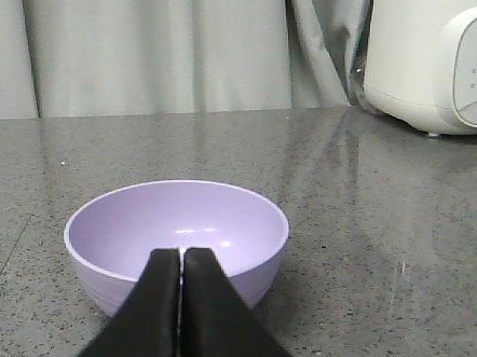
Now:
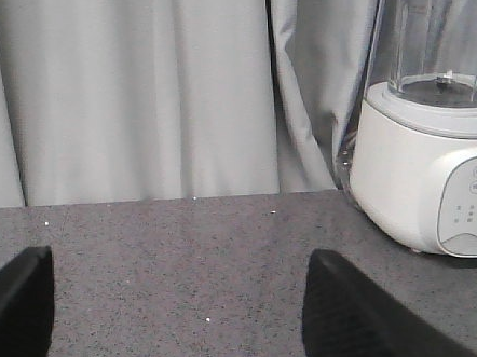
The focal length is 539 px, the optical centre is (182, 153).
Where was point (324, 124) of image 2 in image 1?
[336, 42]
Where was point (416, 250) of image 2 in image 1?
[433, 134]
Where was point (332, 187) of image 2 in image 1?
[346, 102]
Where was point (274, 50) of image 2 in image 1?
out of view
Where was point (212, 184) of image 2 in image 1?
[224, 100]
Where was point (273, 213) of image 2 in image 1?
[289, 119]
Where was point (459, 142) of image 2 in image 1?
[470, 1]
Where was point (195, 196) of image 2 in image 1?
[208, 111]
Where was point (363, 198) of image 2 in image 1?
[377, 91]
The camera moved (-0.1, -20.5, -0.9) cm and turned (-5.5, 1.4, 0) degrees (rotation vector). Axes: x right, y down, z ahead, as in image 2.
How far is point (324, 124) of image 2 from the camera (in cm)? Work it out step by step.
Same point in image 1: (336, 42)
Lens distortion: small
With the camera's turn undone = (336, 42) rotated by (5.5, -1.4, 0) degrees = (325, -12)
Parallax in y = -12 - 124 = -136 px
Pixels from centre = -12 - 153 = -165 px
Depth = (focal length * move down - pixels from centre * move ahead) / parallax = (539 * (-20.5) - (-165) * (-0.9)) / (-136) = (-11049.5 - 148.5) / (-136) = -11198 / (-136) = 82.3 cm
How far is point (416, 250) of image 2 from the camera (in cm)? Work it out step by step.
Same point in image 1: (433, 134)
Lens distortion: small
With the camera's turn undone = (433, 134) rotated by (5.5, -1.4, 0) degrees = (419, 82)
Parallax in y = 82 - 250 = -168 px
Pixels from centre = 82 - 153 = -71 px
Depth = (focal length * move down - pixels from centre * move ahead) / parallax = (539 * (-20.5) - (-71) * (-0.9)) / (-168) = (-11049.5 - 63.9) / (-168) = -11113.4 / (-168) = 66.2 cm
